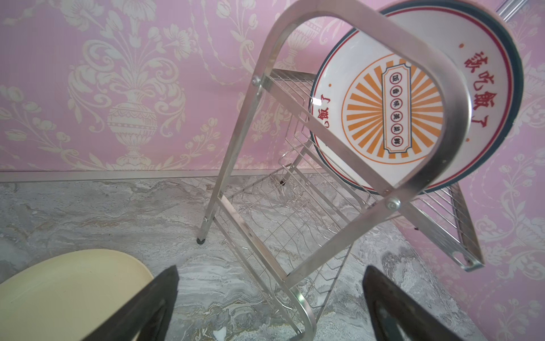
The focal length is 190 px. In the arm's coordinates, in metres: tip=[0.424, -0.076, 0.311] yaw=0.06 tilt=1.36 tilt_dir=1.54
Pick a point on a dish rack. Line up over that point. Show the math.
Dish rack: pixel (236, 141)
Spot straight below the gripper: below the picture
Offset right in the picture ≈ -0.024 m
Offset up in the picture ≈ 0.165 m
Picture right, in the arm's axes = (cos(yaw), sin(yaw)) = (cos(0.06), sin(0.06)) = (0.998, 0.060)
Picture up, in the arm's axes = (-sin(yaw), cos(yaw)) = (-0.060, 0.998)
Move = offset right × picture right + offset up × picture up = -0.024 × (0.998, 0.060) + 0.165 × (-0.060, 0.998) = (-0.034, 0.163) m
Goal = tip + move = (0.424, -0.076) + (-0.034, 0.163) = (0.390, 0.087) m
Distance to move = √((-0.034)² + 0.163²) = 0.167 m
Lined up before the move (within 0.02 m)? 0.167 ≥ 0.02, so no
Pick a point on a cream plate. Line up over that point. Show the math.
Cream plate: pixel (67, 291)
Spot straight below the gripper: below the picture
Offset right in the picture ≈ -0.173 m
Offset up in the picture ≈ 0.065 m
Picture right, in the arm's axes = (cos(yaw), sin(yaw)) = (cos(0.06), sin(0.06)) = (0.998, 0.060)
Picture up, in the arm's axes = (-sin(yaw), cos(yaw)) = (-0.060, 0.998)
Move = offset right × picture right + offset up × picture up = -0.173 × (0.998, 0.060) + 0.065 × (-0.060, 0.998) = (-0.177, 0.054) m
Goal = tip + move = (0.424, -0.076) + (-0.177, 0.054) = (0.247, -0.022) m
Distance to move = √((-0.177)² + 0.054²) = 0.185 m
Lined up before the move (within 0.02 m)? 0.185 ≥ 0.02, so no
